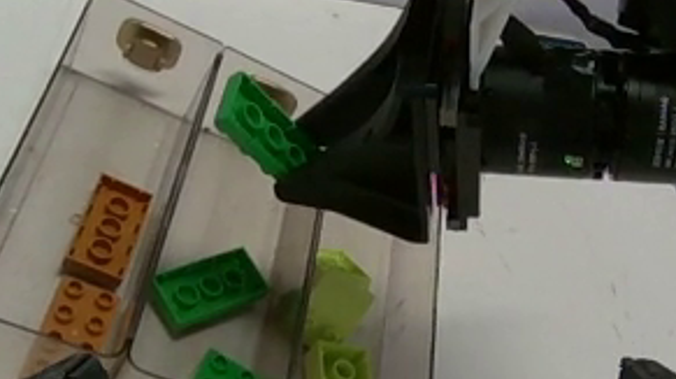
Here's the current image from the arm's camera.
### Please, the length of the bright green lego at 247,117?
About 50 millimetres

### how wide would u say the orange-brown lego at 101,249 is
About 31 millimetres

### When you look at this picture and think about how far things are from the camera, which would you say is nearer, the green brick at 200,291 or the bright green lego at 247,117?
The bright green lego

